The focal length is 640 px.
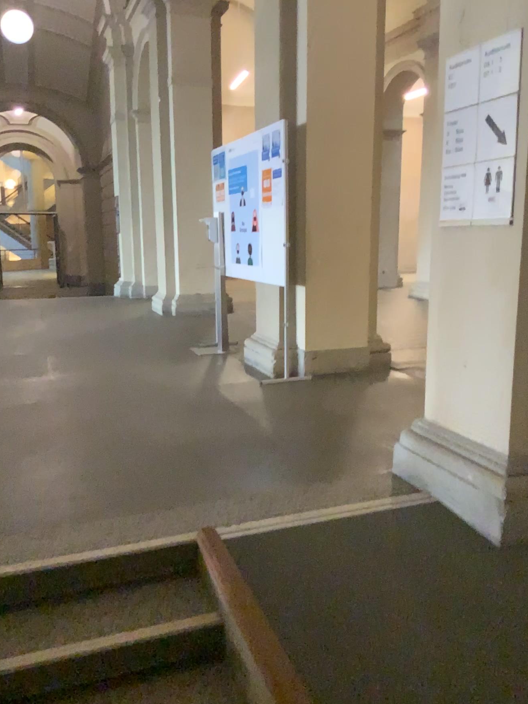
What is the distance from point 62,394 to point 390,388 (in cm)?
236

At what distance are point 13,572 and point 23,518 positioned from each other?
17.4 inches

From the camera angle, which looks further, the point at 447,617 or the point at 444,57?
the point at 444,57

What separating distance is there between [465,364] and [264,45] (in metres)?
3.33

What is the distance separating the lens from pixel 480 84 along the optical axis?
2.40 m

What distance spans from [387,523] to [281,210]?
2789mm

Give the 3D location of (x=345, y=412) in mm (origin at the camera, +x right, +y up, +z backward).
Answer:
(522, -391, -4106)

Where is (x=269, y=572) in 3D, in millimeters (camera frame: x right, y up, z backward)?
(20, -757, -2210)

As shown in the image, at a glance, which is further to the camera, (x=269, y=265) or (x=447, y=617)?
(x=269, y=265)

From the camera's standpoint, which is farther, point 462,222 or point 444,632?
point 462,222

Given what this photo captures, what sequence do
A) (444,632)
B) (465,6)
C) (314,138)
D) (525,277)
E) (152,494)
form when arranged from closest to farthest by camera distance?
(444,632) → (525,277) → (465,6) → (152,494) → (314,138)

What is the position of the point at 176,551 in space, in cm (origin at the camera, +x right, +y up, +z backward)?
(-33, -75, -241)

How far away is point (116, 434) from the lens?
3.69 metres

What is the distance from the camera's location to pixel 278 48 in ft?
15.4

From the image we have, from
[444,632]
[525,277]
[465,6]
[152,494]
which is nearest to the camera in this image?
[444,632]

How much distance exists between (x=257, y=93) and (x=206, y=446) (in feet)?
9.48

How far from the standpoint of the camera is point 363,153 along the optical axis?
195 inches

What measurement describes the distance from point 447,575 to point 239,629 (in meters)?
0.80

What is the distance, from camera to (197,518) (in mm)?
2576

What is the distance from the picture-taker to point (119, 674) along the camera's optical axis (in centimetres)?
204

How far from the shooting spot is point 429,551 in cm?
237

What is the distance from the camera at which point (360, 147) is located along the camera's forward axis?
193 inches

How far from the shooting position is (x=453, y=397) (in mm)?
2708
